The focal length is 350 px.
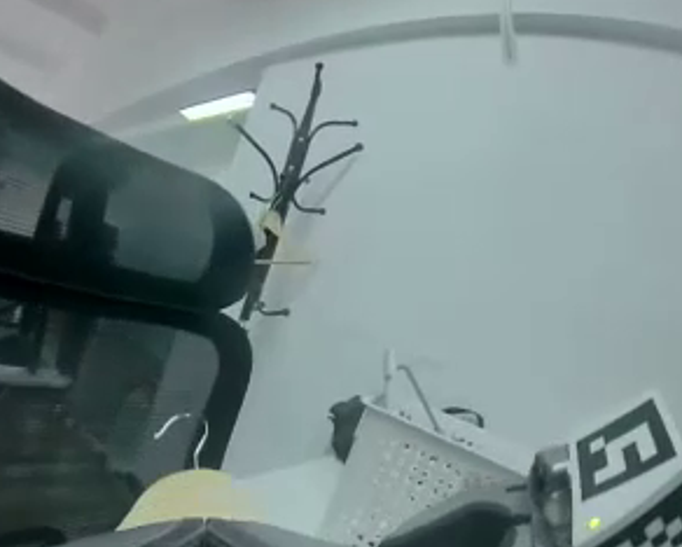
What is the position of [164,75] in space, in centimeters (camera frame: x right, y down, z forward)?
(-99.5, -130.2, 196.1)

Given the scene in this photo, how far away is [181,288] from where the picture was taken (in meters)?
0.328

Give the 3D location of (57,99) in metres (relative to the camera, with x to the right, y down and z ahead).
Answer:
(-3.187, -2.360, 3.281)

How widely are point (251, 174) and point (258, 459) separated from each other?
1.078 metres

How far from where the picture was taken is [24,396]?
0.644 ft

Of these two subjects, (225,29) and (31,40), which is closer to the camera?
(225,29)

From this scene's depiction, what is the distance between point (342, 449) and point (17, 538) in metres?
0.710

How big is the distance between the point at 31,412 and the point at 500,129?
1239 mm

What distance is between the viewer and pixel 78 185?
233 mm

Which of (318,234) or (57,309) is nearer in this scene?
(57,309)

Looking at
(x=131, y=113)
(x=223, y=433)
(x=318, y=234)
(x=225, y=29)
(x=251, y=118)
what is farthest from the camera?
(x=131, y=113)

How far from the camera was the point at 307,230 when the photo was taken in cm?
121.6

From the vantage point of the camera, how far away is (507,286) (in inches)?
36.75

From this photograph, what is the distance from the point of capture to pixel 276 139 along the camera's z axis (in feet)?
4.598

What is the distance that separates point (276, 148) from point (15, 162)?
126.7 centimetres

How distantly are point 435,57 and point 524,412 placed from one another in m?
1.110

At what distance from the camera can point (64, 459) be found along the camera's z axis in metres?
0.223

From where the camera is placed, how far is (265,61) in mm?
1605

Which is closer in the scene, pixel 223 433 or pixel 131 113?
pixel 223 433

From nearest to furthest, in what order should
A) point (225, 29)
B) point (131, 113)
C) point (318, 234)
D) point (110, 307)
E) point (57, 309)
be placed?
point (57, 309)
point (110, 307)
point (318, 234)
point (225, 29)
point (131, 113)

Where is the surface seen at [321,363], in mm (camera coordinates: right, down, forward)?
(-51, 265, 1052)

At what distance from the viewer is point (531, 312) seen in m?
0.895

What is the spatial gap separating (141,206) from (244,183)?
3.852 ft
